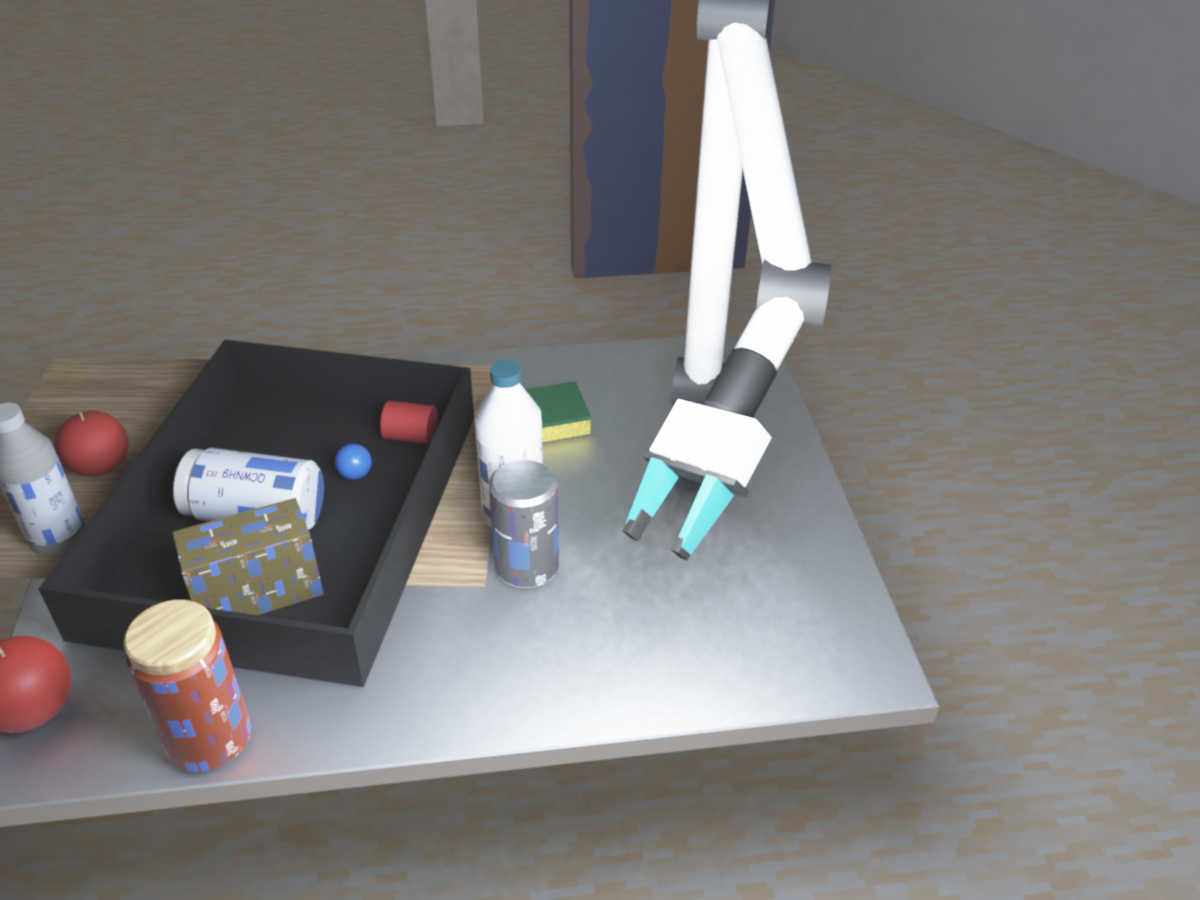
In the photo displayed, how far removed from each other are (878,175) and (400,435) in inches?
90.92

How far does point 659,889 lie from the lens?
1533 mm

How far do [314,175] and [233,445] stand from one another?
6.729ft

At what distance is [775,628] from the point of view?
107.5cm

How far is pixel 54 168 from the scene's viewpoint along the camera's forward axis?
3135 millimetres

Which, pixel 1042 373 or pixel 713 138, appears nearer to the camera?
pixel 713 138

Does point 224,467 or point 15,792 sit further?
point 224,467

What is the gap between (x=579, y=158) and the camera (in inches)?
98.98

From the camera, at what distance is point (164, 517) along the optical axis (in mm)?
1175

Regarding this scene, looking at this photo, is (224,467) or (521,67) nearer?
(224,467)

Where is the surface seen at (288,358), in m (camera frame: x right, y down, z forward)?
(-0.367, -0.108, 1.293)

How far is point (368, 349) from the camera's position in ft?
8.173

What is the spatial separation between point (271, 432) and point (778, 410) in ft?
1.981

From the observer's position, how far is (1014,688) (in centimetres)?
180.0

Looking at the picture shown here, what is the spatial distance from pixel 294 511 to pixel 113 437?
0.928ft

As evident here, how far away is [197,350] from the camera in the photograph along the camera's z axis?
2480mm

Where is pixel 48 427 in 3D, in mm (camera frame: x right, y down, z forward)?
(-649, -26, 1289)
